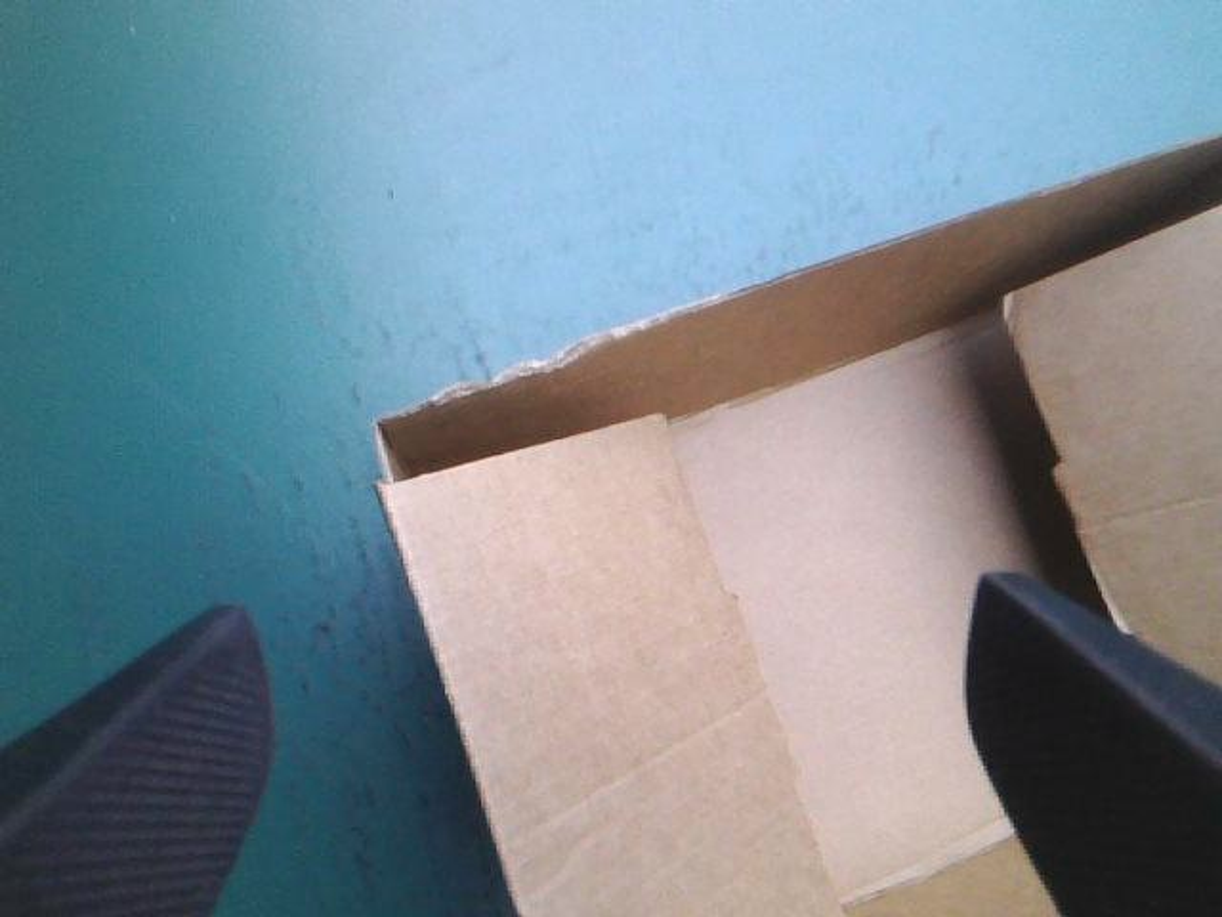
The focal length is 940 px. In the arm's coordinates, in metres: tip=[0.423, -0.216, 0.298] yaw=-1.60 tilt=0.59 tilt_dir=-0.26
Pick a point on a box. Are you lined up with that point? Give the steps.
Box: pixel (573, 629)
Where the gripper would land: (542, 638)
Error right in the picture: about 0.009 m
Error up in the picture: about 0.002 m
Picture right, in the arm's axes = (cos(yaw), sin(yaw)) = (cos(-1.60), sin(-1.60)) = (-0.029, -1.000)
Picture up, in the arm's axes = (-sin(yaw), cos(yaw)) = (1.000, -0.029)
Move = error right * picture right + error up * picture up = 0.009 * (-0.029, -1.000) + 0.002 * (1.000, -0.029) = (0.002, -0.009) m
New position = tip + move = (0.423, -0.216) + (0.002, -0.009) = (0.425, -0.225) m
Length of the move = sqrt(0.002^2 + (-0.009)^2) = 0.009 m
Lined up (within 0.02 m)? 0.009 < 0.02, so yes
